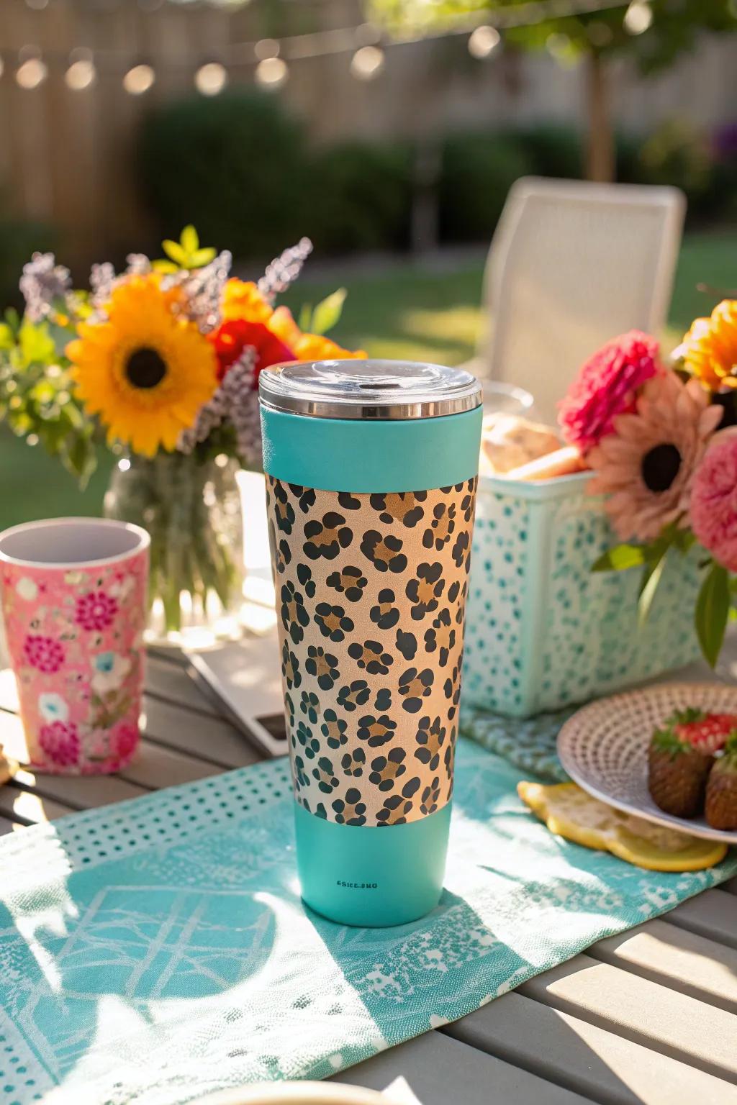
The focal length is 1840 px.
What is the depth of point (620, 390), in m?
0.85
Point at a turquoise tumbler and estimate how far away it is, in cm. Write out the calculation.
Pixel: (369, 616)
Opposite edges: (369, 360), (373, 926)
Size in the image = √((373 − 369)² + (926 − 360)²) = 566 px
True size ≈ 21.7 cm
Distance from the camera = focal length × true size / size in the image = 1840 × 21.7 / 566 = 70.5 cm
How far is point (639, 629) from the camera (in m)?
0.91
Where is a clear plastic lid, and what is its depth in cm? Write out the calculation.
Pixel: (369, 390)
Opposite edges: (259, 388), (480, 393)
Size in the image = √((480 − 259)² + (393 − 388)²) = 221 px
True size ≈ 8.3 cm
Distance from the camera = focal length × true size / size in the image = 1840 × 8.3 / 221 = 69.1 cm
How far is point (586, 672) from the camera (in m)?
0.91
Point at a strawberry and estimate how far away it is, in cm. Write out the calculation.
Pixel: (676, 772)
Opposite edges: (666, 723), (686, 816)
Size in the image = √((686 − 666)² + (816 − 723)²) = 95 px
True size ≈ 4.0 cm
Distance from the camera = focal length × true size / size in the image = 1840 × 4.0 / 95 = 77.5 cm
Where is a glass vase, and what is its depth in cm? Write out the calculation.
Pixel: (187, 542)
Opposite edges: (167, 455), (209, 644)
Size in the image = √((209 − 167)² + (644 − 455)²) = 194 px
True size ≈ 9.9 cm
Distance from the camera = focal length × true size / size in the image = 1840 × 9.9 / 194 = 93.9 cm
